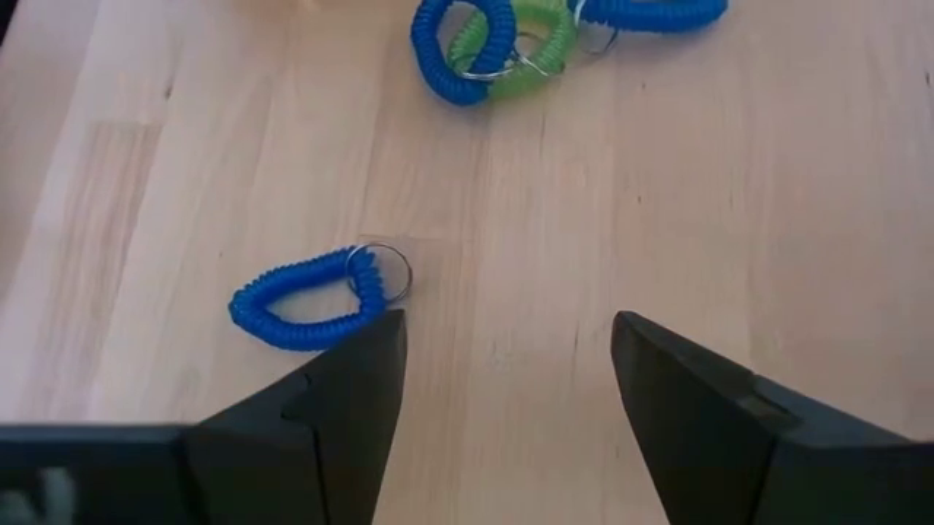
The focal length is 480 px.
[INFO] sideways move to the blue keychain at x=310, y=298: 6.8 cm to the left.
